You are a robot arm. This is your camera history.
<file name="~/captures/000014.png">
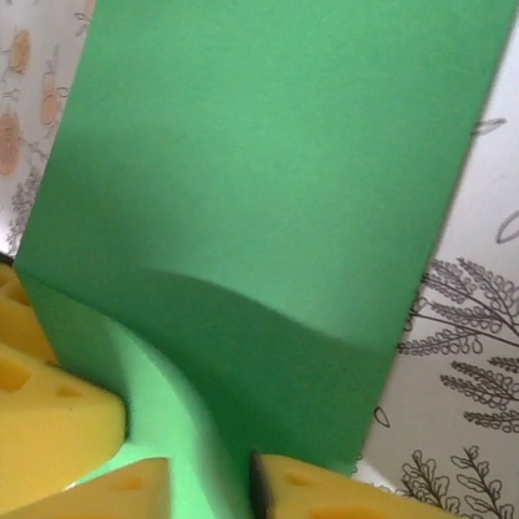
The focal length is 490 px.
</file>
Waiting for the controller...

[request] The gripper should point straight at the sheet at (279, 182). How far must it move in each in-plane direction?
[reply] Right 15 mm / up 48 mm.
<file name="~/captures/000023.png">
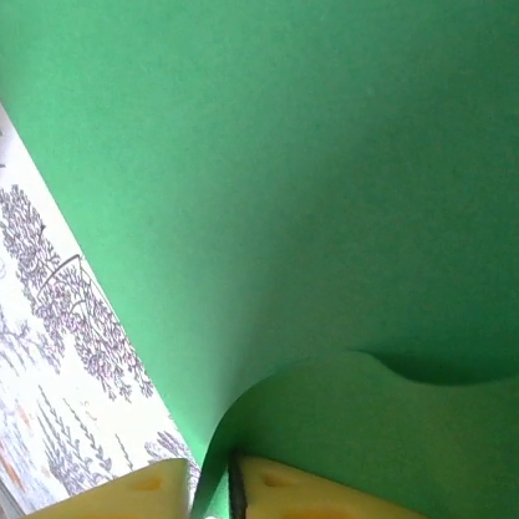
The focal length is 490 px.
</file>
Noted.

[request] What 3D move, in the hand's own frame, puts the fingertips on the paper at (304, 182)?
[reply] Right 10 mm / up 59 mm / back 10 mm.
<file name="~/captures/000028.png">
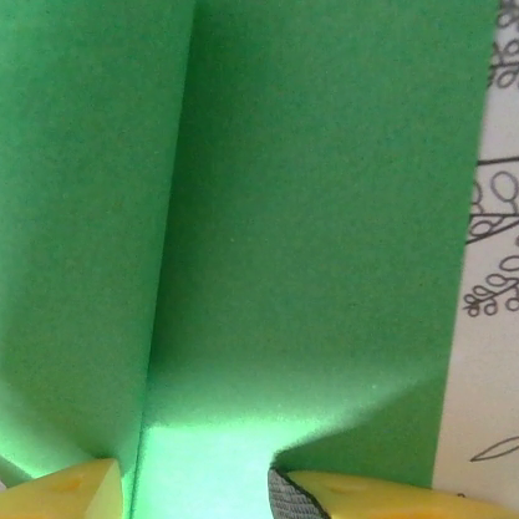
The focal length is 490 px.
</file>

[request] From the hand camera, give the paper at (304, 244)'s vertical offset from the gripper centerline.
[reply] Up 50 mm.
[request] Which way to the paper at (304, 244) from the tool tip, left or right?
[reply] Right.
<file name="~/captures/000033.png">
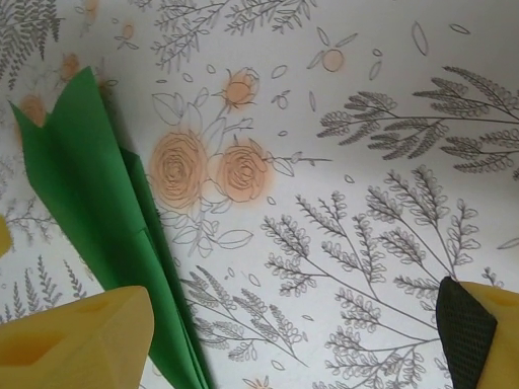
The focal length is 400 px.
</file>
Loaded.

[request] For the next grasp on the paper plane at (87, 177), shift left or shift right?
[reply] Left.
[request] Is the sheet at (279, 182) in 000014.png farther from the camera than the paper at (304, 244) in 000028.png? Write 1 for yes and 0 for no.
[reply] 1
